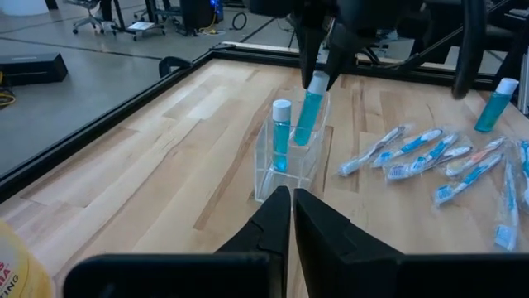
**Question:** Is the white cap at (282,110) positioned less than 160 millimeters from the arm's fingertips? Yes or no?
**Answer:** no

